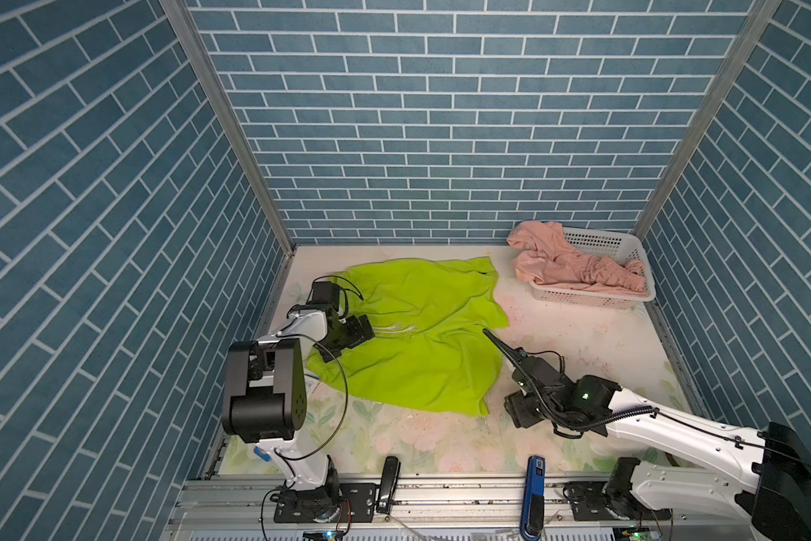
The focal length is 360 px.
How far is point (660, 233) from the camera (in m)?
1.140
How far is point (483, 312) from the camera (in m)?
1.057
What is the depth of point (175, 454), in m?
0.752
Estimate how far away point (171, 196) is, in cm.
75.3
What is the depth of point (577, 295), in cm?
101.6
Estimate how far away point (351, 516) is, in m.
0.732
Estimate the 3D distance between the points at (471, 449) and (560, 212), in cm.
77.2
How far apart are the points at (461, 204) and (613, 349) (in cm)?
61.7
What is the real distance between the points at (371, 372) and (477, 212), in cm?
60.3
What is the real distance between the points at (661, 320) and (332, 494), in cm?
102.0
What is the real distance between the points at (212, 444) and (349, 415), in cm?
34.0
